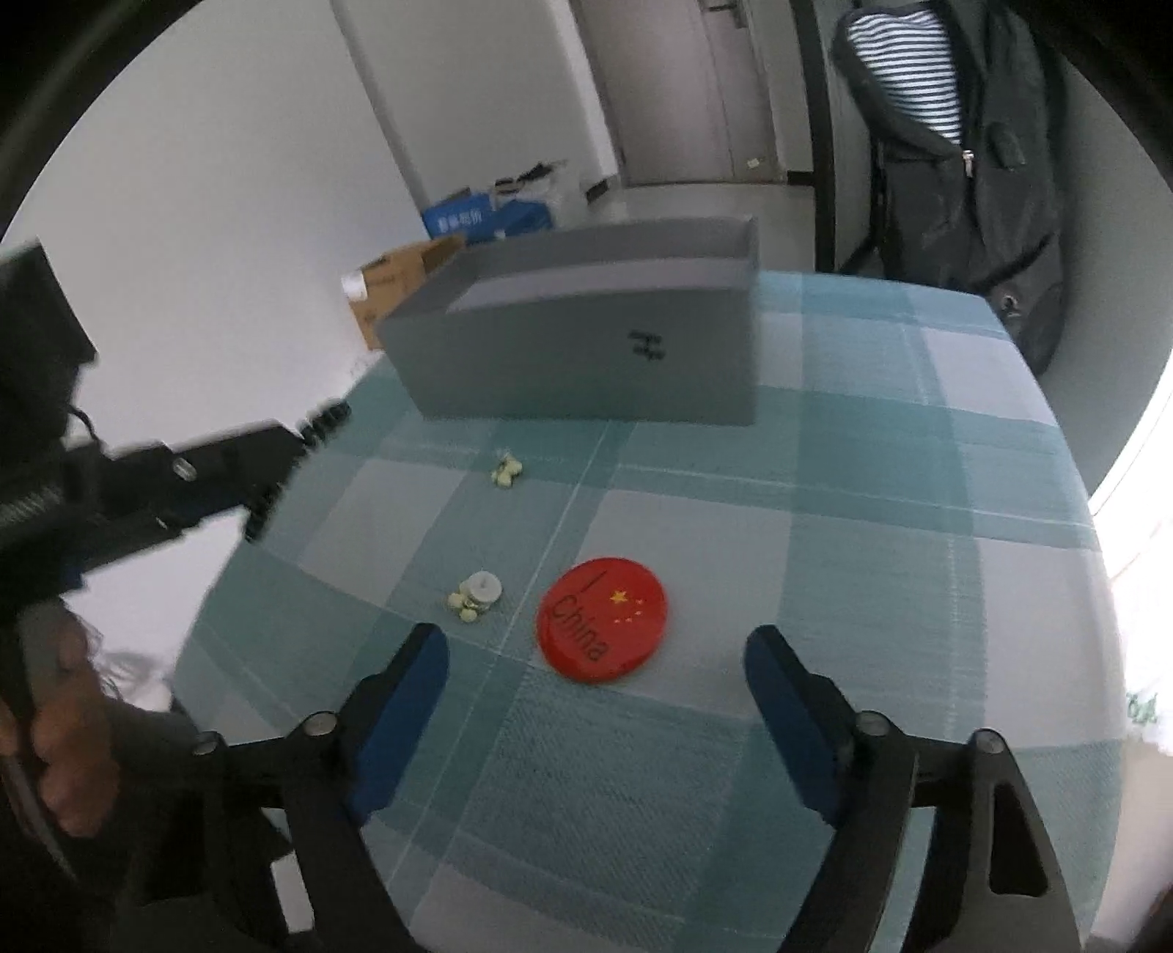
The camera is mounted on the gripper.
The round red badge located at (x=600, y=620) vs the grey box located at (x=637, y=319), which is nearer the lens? The round red badge.
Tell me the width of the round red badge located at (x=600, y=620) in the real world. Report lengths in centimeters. 4.1 cm.
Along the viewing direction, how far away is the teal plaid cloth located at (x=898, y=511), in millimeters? 136 mm.
